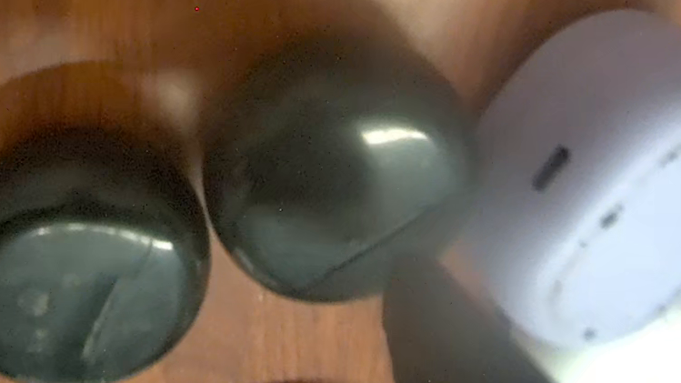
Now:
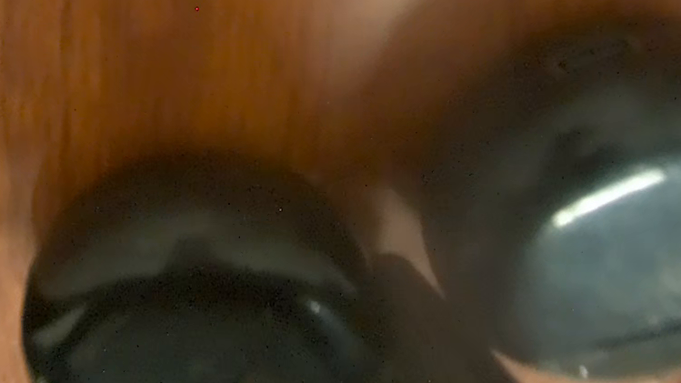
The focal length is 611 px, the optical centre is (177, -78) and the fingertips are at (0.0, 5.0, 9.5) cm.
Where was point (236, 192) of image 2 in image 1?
[102, 150]
